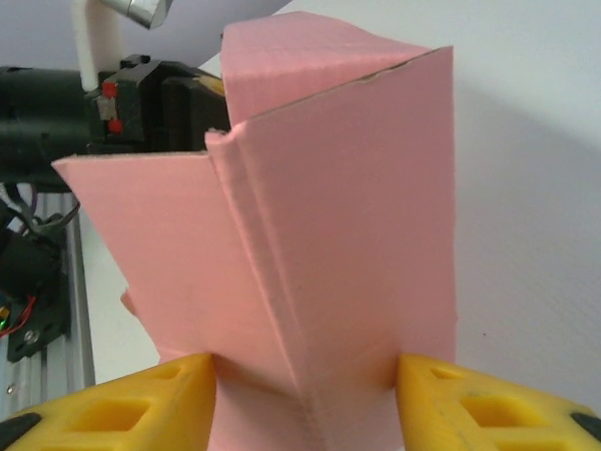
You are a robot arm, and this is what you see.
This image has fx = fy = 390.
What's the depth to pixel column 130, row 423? About 0.073 m
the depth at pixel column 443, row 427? About 0.066 m
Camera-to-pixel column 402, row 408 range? About 0.091 m
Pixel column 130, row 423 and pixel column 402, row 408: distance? About 0.059 m
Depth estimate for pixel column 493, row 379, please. About 0.076 m
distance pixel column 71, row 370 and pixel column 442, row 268 About 0.381 m
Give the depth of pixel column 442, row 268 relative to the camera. About 0.096 m
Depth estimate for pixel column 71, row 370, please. About 0.360 m
